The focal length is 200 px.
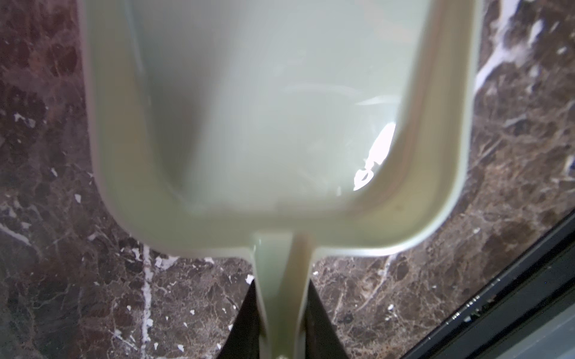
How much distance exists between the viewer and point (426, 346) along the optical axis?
0.16 m

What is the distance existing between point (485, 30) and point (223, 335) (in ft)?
0.83

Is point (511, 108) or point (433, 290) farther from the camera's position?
point (433, 290)

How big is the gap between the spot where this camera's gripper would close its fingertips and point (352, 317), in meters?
0.10

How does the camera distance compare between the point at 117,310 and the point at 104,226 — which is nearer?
the point at 104,226

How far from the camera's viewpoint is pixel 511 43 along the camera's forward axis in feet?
0.32

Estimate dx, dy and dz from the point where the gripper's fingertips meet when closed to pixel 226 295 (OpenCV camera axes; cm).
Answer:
(-4.2, 3.8, 6.4)

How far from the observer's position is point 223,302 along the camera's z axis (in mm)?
160

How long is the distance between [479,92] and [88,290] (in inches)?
11.69

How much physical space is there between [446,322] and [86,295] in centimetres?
28.9

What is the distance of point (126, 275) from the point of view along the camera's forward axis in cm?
15.7

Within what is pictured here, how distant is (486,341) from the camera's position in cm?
15.9

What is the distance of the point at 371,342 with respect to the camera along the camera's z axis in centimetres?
16.6

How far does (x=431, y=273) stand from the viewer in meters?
0.14

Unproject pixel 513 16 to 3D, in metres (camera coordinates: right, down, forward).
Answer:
(0.108, -0.068, 0.094)

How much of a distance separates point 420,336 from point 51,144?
293mm

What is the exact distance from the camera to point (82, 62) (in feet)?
0.36

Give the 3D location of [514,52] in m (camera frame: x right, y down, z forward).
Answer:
(0.114, -0.055, 0.098)

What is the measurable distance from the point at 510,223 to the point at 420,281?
0.06 meters

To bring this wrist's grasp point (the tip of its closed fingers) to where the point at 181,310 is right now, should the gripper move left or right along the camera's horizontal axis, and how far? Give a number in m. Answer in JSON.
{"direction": "left", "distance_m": 0.081}

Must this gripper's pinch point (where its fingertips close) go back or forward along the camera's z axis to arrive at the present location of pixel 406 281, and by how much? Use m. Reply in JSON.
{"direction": "forward", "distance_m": 0.051}

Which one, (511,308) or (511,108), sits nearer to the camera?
(511,108)

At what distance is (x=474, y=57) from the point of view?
0.09 m

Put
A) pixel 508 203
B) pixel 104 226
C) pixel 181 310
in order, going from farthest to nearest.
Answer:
pixel 181 310, pixel 104 226, pixel 508 203

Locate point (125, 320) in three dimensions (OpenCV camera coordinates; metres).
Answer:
(-0.134, 0.118, 0.174)

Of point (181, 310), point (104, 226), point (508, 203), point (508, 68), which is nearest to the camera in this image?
point (508, 68)

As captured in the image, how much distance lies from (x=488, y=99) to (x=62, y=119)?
240mm
